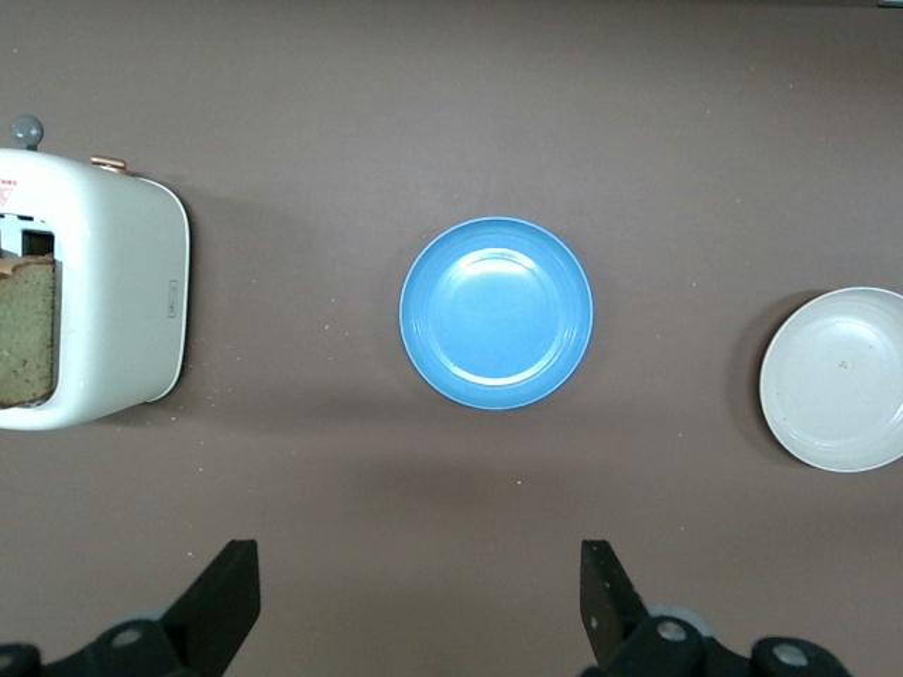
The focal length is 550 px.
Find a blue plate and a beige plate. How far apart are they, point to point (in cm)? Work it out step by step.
Blue plate: at (497, 313), depth: about 57.9 cm
Beige plate: at (835, 377), depth: about 58.6 cm
Difference in the image plane: about 37.4 cm
Depth difference = 58.6 - 57.9 = 0.7 cm
Straight-line distance = sqrt(difference in the image plane^2 + depth difference^2) = sqrt(37.4^2 + 0.7^2) = 37.4 cm
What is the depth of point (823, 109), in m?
0.56
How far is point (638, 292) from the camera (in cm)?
58.6
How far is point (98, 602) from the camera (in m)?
0.62
